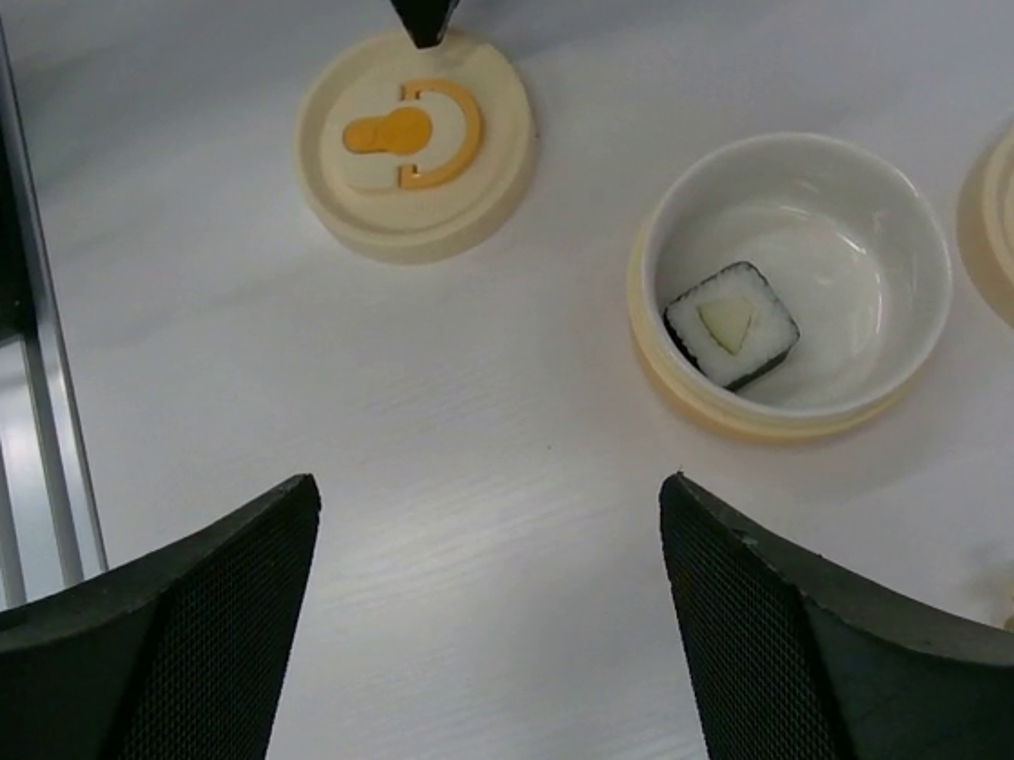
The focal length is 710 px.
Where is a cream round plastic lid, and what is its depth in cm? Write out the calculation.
Location: (416, 138)
Edge pixels: (296, 147), (534, 147)
Apparent size = 534 − 296 = 238 px
True size ≈ 11.3 cm
Distance = focal length × true size / apparent size = 710 × 11.3 / 238 = 33.7 cm
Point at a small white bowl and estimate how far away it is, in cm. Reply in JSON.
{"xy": [842, 236], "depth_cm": 30.1}
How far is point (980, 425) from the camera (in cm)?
28.6
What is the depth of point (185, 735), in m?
0.089
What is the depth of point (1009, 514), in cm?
27.8
